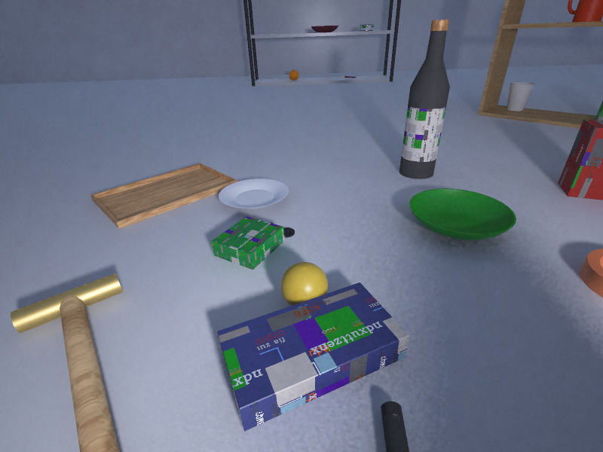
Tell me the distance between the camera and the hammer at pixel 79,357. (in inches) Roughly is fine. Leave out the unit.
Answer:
12
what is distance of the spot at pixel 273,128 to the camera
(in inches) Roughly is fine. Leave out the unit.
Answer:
45
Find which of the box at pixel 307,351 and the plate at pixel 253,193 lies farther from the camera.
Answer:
plate
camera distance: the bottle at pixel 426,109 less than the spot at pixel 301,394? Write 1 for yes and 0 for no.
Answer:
0
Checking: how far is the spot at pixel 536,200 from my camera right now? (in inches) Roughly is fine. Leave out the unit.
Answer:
24
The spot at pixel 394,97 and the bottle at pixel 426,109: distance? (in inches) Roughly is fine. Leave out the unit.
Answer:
41
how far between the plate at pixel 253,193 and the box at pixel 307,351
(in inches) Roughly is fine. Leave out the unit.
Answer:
17
